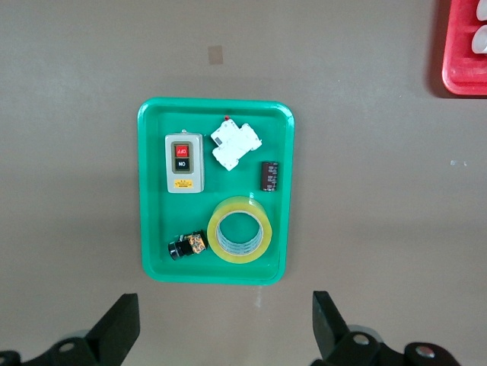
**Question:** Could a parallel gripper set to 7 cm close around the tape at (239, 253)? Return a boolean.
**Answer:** false

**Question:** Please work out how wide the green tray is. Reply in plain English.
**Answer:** The true width of the green tray is 26.1 cm.

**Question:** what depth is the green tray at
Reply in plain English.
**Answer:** The green tray appears at a camera distance of 55.0 cm.

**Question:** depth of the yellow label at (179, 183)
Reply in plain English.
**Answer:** Looking through the camera, the yellow label at (179, 183) is about 48.7 cm away.

